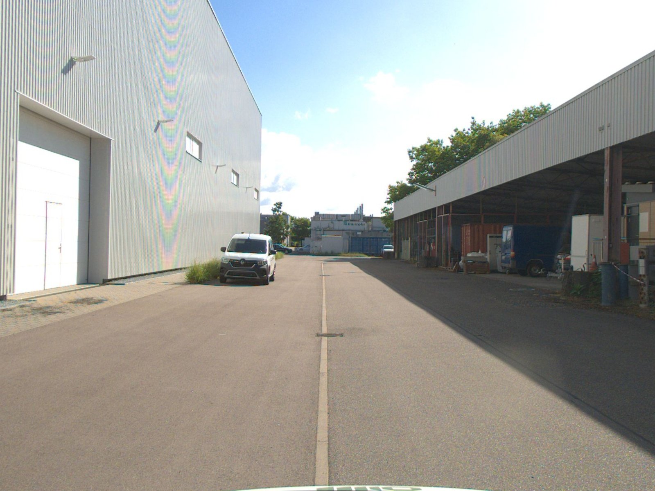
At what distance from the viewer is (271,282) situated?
25.7m

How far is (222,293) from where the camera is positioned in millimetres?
19955

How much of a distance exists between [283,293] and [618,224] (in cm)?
1108

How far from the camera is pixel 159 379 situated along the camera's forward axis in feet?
24.3

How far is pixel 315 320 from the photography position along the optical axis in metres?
13.9

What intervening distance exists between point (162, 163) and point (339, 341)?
18518 millimetres

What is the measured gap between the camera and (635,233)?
20459 mm

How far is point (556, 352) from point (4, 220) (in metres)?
11.3

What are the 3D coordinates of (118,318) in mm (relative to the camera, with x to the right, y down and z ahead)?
(-3951, 1324, 12534)

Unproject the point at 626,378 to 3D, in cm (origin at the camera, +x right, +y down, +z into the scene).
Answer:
(336, 143, 740)

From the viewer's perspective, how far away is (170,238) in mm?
29372

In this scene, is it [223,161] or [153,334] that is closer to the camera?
[153,334]

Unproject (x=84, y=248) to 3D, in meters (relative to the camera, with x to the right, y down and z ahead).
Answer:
(-7.55, 0.10, 20.57)

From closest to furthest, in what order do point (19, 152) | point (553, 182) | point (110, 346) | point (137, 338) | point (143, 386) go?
point (143, 386) → point (110, 346) → point (137, 338) → point (19, 152) → point (553, 182)

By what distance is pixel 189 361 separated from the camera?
865 centimetres

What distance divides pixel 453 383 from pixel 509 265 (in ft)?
78.9

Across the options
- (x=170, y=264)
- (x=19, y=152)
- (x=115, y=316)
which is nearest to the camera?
(x=115, y=316)

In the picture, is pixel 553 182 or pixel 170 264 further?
pixel 553 182

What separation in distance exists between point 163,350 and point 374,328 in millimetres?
4488

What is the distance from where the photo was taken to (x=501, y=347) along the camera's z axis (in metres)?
9.73

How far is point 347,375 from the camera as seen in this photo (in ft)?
26.5

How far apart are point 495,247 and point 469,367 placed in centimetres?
2741

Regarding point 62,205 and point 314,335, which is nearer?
point 314,335
